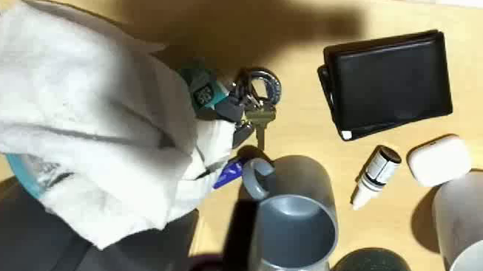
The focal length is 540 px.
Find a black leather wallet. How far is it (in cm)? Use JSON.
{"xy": [383, 74], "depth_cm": 50.0}
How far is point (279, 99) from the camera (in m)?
0.538
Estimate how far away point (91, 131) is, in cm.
42.6
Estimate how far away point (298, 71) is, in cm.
52.7
